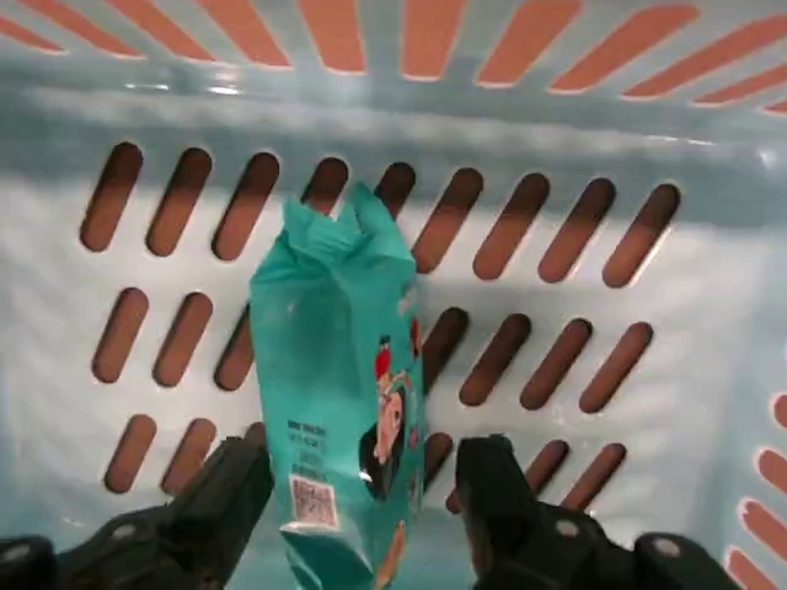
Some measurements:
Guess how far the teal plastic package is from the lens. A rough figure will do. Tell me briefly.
Depth: 116 millimeters.
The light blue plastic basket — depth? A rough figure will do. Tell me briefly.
Maybe 161 millimeters.
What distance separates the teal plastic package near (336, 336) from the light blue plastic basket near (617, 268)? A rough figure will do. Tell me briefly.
About 102 millimeters, straight-line.
